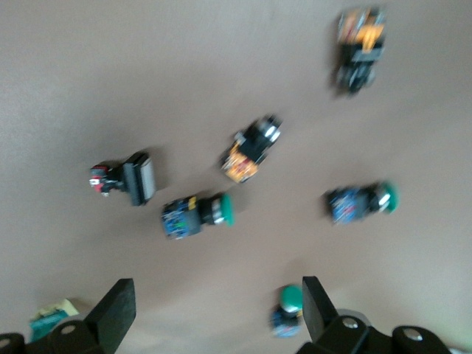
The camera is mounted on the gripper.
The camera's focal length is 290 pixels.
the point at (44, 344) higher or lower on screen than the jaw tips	Lower.
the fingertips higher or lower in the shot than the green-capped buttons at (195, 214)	Lower.
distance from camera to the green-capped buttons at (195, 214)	317 millimeters.
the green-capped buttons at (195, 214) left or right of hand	Left.
